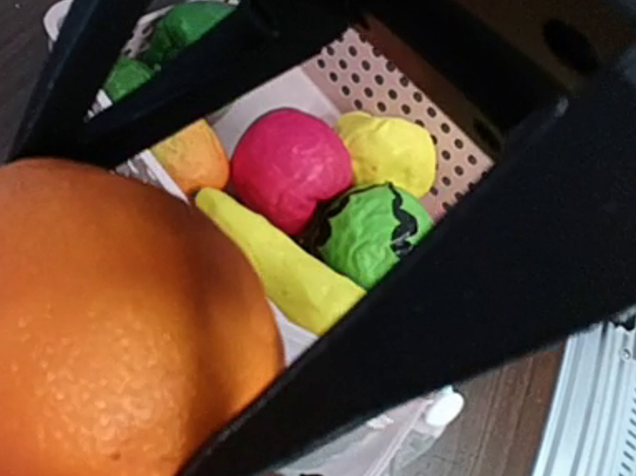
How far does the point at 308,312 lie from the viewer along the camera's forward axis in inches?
11.26

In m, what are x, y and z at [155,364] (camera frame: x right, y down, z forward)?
(-0.021, 0.017, 0.070)

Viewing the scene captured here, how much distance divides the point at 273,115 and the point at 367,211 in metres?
0.082

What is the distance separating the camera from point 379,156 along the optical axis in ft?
1.178

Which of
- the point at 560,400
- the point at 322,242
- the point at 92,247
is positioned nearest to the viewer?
the point at 92,247

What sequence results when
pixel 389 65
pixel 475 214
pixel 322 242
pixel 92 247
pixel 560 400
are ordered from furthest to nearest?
pixel 560 400, pixel 389 65, pixel 322 242, pixel 92 247, pixel 475 214

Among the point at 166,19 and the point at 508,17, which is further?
the point at 166,19

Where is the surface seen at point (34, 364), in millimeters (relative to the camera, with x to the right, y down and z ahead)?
(-35, 16, 62)

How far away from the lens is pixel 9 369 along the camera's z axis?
0.060 meters

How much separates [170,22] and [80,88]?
269mm

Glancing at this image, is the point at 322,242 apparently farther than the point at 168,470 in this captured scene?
Yes

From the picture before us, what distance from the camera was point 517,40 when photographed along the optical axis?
0.063 meters

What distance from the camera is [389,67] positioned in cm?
38.9

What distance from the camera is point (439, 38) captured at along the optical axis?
9.8 cm

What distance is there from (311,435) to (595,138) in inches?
1.70

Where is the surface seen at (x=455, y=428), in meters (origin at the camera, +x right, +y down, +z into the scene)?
(0.098, 0.135, 0.373)

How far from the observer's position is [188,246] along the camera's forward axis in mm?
83

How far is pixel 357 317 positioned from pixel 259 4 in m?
0.077

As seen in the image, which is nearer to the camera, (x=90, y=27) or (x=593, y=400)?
(x=90, y=27)

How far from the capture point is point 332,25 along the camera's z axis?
0.124 m

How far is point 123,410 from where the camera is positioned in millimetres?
66

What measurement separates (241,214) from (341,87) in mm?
176

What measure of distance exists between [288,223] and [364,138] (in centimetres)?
8.3
